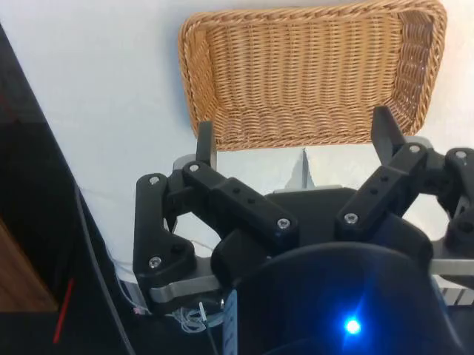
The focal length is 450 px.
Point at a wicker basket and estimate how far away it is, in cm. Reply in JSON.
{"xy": [290, 77], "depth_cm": 58.9}
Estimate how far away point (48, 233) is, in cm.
115.5
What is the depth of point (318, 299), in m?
0.11
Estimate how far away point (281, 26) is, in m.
0.54
